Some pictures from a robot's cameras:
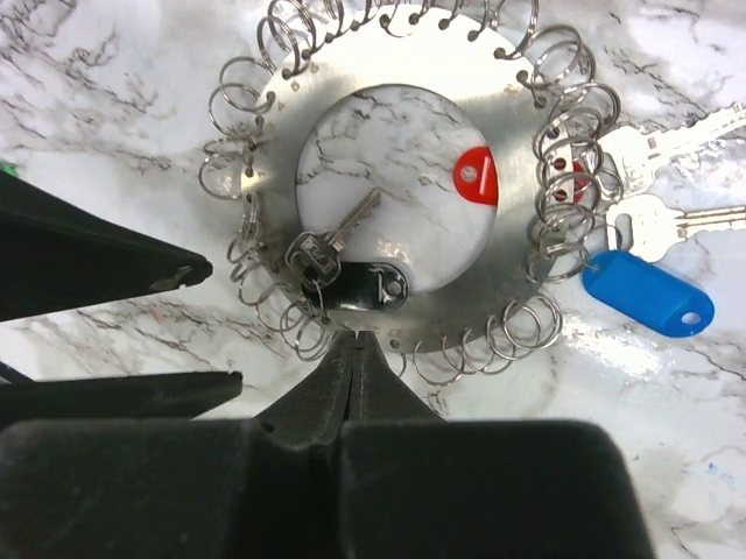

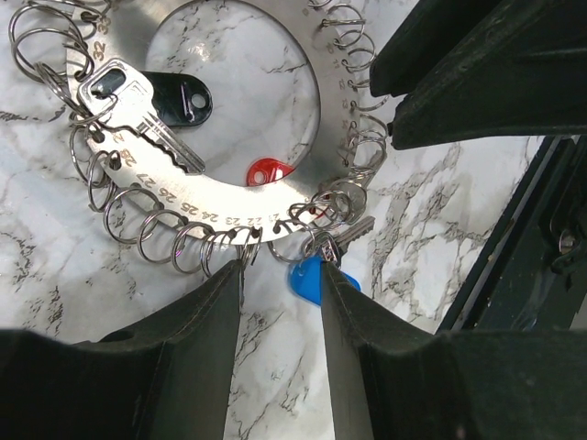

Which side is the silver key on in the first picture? right
